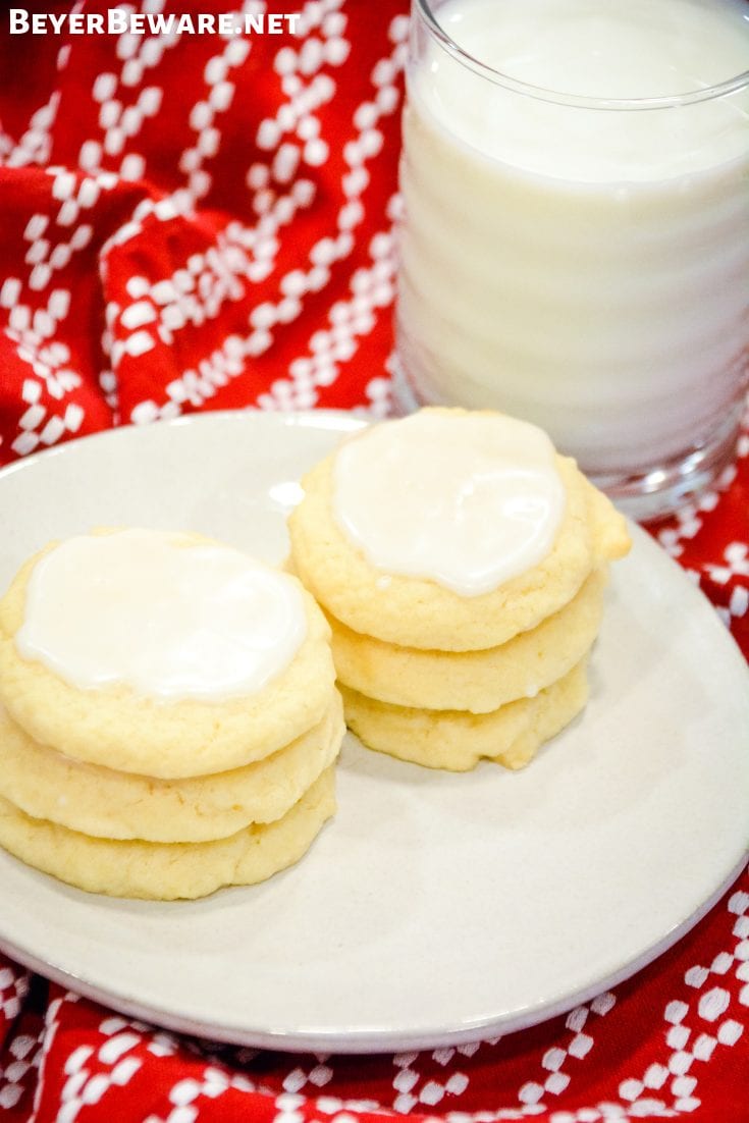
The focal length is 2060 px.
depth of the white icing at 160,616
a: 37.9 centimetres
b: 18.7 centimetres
a

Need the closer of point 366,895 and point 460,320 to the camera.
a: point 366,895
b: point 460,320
a

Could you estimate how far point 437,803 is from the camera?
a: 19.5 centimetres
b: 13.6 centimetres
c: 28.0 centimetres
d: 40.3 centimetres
d

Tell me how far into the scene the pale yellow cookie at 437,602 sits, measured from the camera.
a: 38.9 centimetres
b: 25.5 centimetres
a

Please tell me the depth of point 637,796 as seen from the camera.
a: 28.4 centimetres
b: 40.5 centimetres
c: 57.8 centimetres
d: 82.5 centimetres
b

